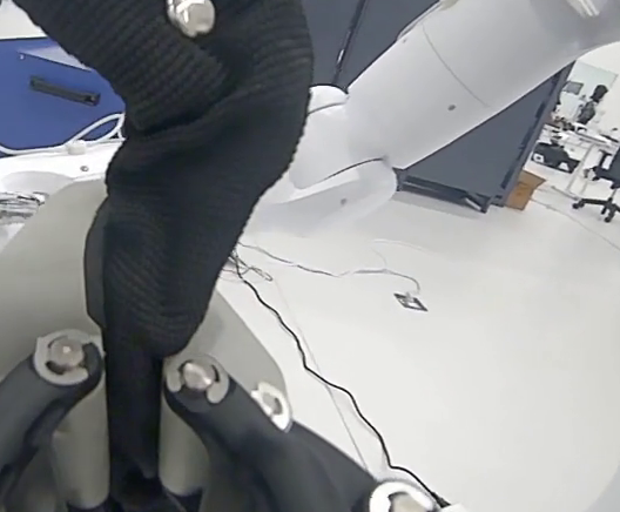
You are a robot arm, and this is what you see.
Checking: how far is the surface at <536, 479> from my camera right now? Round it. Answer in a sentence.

Looking through the camera, the surface at <536, 479> is about 1.9 m away.

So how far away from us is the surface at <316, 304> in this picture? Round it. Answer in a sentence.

The image puts the surface at <316, 304> at a depth of 2.4 m.

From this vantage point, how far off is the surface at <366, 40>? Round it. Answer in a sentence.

The camera is separated from the surface at <366, 40> by 3.7 m.

